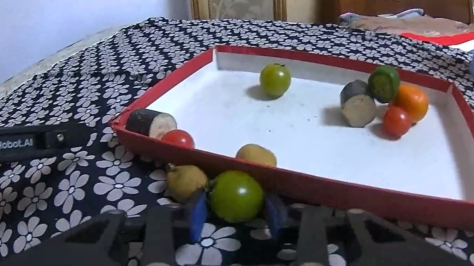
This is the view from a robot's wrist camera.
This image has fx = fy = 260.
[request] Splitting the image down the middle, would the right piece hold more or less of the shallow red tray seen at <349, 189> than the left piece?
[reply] More.
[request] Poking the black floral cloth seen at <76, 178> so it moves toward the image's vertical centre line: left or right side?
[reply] Left.
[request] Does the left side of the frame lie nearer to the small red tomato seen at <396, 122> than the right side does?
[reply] No.
